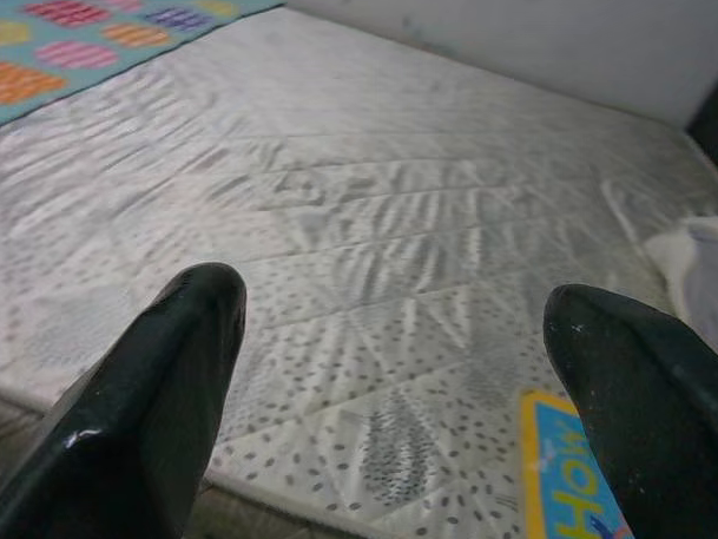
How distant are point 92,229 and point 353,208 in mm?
318

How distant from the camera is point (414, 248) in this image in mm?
627

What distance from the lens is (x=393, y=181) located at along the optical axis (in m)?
0.75

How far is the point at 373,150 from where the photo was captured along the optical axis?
81.4 centimetres

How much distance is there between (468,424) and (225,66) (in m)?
0.85

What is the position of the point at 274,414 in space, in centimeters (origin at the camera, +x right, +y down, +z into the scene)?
(-7.1, 12.2, 40.5)

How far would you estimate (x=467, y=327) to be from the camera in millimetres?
533

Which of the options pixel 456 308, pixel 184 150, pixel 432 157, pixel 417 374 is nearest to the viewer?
pixel 417 374

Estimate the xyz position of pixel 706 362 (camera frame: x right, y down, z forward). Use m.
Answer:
(0.048, 0.013, 0.065)

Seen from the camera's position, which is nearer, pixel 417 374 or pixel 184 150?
pixel 417 374

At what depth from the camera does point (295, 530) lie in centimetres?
34.9

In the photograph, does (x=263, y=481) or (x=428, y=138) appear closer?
(x=263, y=481)

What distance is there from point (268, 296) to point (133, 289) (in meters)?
0.13

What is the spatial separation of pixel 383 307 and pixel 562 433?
215 millimetres

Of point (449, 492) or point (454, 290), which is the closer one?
point (449, 492)

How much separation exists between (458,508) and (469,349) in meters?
0.17

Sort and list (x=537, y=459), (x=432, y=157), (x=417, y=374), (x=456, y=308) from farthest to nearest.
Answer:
(x=432, y=157) > (x=456, y=308) > (x=417, y=374) > (x=537, y=459)

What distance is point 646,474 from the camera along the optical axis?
0.228ft

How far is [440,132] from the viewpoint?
93.5 cm

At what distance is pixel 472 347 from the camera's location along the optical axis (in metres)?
0.51

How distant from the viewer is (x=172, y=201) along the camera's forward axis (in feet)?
1.96

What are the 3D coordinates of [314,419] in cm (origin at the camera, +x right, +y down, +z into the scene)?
(-3.8, 12.7, 40.9)
